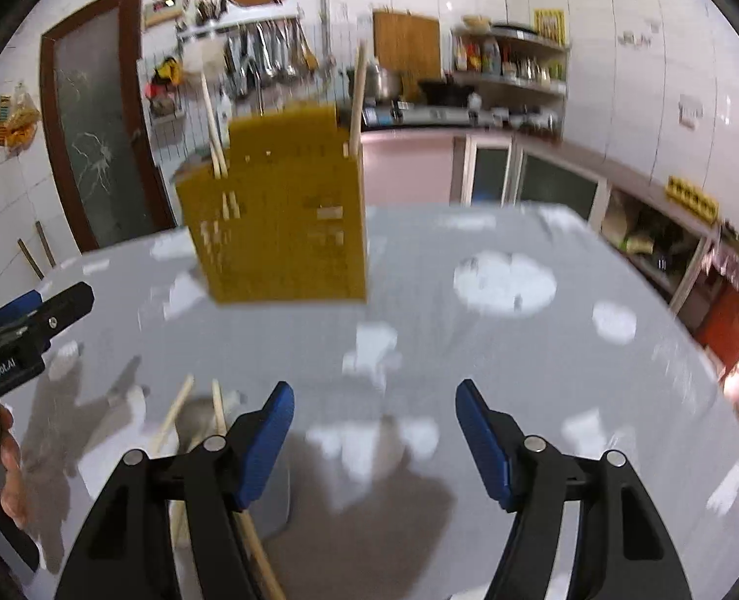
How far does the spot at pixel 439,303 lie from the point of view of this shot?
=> About 25.8 cm
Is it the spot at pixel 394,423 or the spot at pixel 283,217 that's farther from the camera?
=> The spot at pixel 283,217
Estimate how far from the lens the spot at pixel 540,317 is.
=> About 24.0 cm
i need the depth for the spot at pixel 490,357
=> About 21.1 cm
